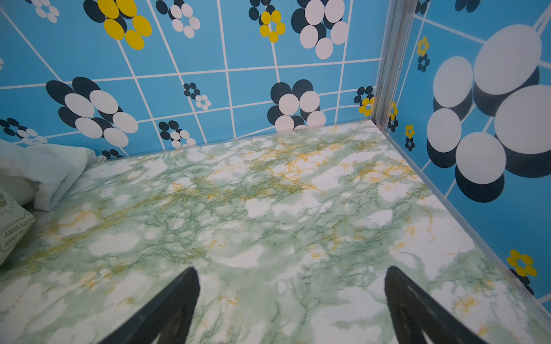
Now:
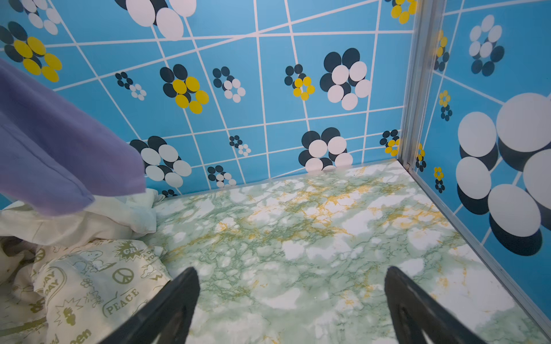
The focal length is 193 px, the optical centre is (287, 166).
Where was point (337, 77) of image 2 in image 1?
[311, 15]
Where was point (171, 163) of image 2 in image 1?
[110, 116]
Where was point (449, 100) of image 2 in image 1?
[427, 47]
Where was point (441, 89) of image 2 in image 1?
[421, 35]
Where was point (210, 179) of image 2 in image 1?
[163, 137]
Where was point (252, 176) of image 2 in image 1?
[215, 135]
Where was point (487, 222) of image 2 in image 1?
[452, 174]
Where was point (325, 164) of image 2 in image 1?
[296, 123]
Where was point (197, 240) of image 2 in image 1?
[144, 202]
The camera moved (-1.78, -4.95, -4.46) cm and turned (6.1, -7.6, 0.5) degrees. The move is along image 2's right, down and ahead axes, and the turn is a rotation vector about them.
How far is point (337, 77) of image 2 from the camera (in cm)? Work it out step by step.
Match in image 1: (311, 15)
Lens distortion: small, but non-square pixels can throw off triangulation
Depth ≈ 46.4 cm
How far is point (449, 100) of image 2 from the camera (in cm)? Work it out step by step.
Match in image 1: (427, 47)
Lens distortion: small, but non-square pixels can throw off triangulation
Depth ≈ 39.2 cm
